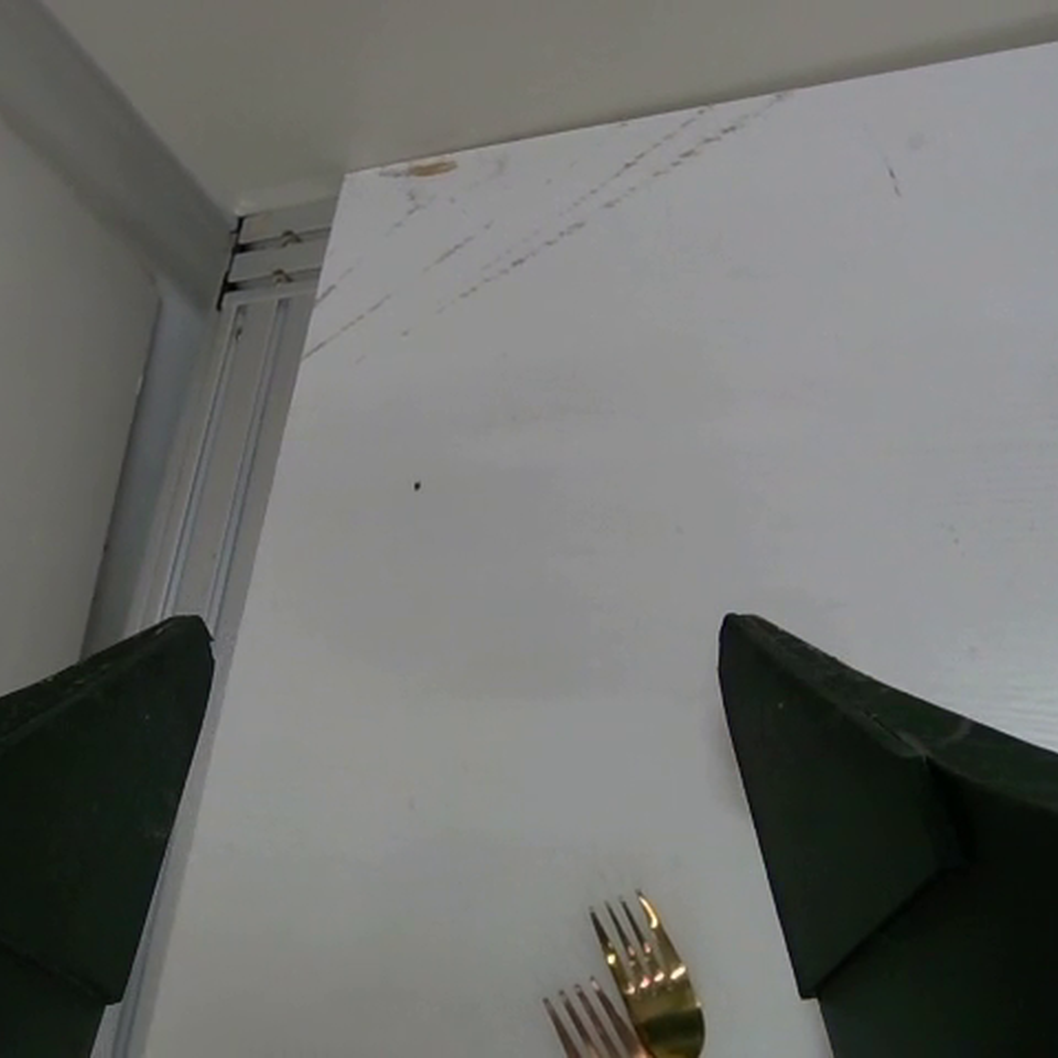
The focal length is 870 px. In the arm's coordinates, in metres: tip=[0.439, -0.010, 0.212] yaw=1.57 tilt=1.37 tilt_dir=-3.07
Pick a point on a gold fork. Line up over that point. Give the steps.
Gold fork: at (649, 970)
Where the gripper would land: (648, 814)
Offset right in the image ~ -0.004 m
Offset up in the image ~ -0.051 m
Image right, in the arm's axes = (cos(yaw), sin(yaw)) = (cos(1.57), sin(1.57)) = (0.001, 1.000)
Image up, in the arm's axes = (-sin(yaw), cos(yaw)) = (-1.000, 0.001)
Move = offset right * image right + offset up * image up = -0.004 * (0.001, 1.000) + (-0.051) * (-1.000, 0.001) = (0.051, -0.004) m
Target = tip + move = (0.439, -0.010) + (0.051, -0.004) = (0.490, -0.014) m
Length of the move = sqrt(0.051**2 + (-0.004)**2) = 0.051 m
Lined up to begin with (within 0.02 m)? 0.051 >= 0.02, so no
